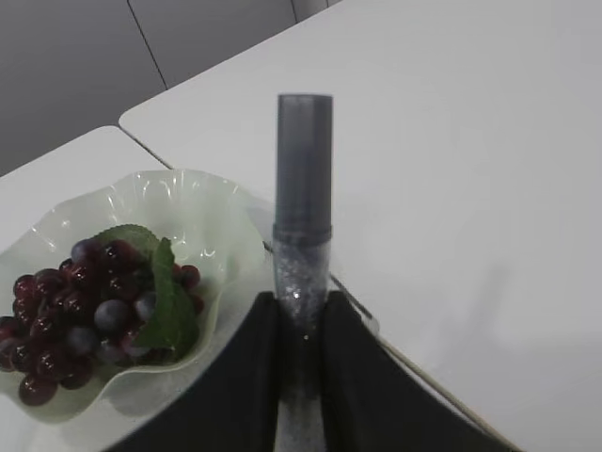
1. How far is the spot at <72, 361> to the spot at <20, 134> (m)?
0.844 m
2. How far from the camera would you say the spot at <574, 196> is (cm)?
35.6 cm
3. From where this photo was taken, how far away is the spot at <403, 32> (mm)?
662 mm
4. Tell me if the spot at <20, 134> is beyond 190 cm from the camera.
No
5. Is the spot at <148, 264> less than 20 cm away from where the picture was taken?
No
